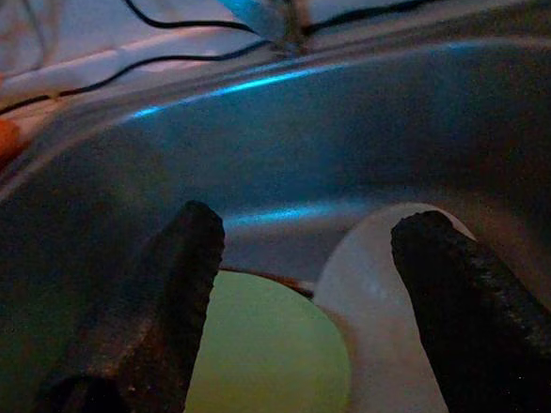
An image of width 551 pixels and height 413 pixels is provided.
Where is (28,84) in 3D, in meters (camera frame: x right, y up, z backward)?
(-0.301, 0.150, -0.456)

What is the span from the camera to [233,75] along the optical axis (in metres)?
0.354

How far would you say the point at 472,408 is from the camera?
6.7 cm

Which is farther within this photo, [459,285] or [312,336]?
[312,336]

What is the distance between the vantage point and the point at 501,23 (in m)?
0.287

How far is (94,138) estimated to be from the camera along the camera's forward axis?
361 millimetres

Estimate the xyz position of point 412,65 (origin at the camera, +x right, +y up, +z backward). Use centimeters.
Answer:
(11.8, 12.2, -31.5)

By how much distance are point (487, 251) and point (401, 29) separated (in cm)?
31.7

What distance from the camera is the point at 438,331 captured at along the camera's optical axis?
0.255 ft

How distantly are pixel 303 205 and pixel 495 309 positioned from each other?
13.54 inches

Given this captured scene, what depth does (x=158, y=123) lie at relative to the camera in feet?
1.221

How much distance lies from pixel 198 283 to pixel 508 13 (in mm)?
342

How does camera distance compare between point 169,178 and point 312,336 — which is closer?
point 312,336

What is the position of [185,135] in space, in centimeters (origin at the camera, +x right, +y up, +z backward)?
(-9.1, 7.2, -38.0)

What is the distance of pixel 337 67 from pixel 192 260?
0.956 ft

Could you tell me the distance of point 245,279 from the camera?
343 mm

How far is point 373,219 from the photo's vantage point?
1.031 ft

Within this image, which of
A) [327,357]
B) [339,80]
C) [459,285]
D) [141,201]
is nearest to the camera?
[459,285]

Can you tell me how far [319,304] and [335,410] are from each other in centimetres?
8.6

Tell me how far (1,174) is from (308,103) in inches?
10.64

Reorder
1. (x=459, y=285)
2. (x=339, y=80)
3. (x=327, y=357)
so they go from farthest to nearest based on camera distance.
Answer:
(x=339, y=80), (x=327, y=357), (x=459, y=285)

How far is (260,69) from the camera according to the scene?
0.347 meters
